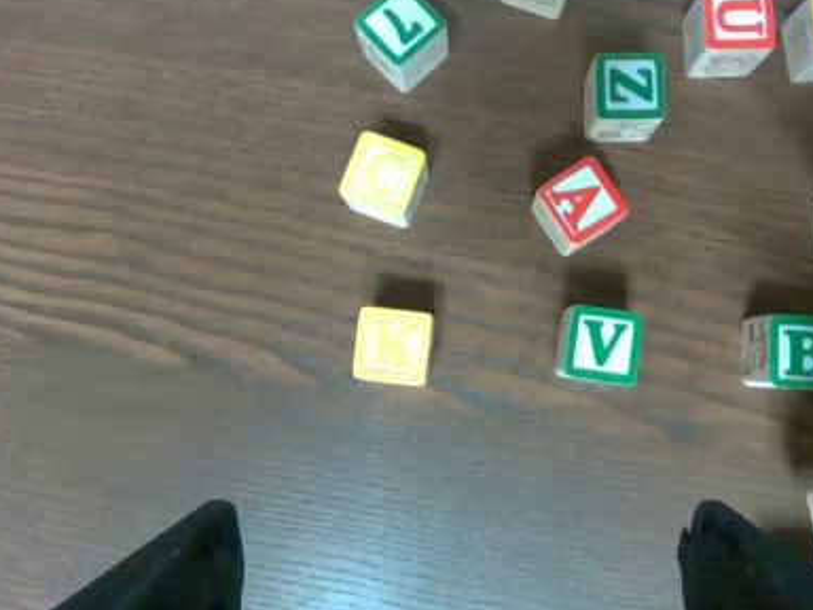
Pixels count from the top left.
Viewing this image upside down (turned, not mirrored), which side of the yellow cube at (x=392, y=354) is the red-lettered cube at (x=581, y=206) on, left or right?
left
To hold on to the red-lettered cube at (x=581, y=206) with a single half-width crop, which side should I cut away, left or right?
left
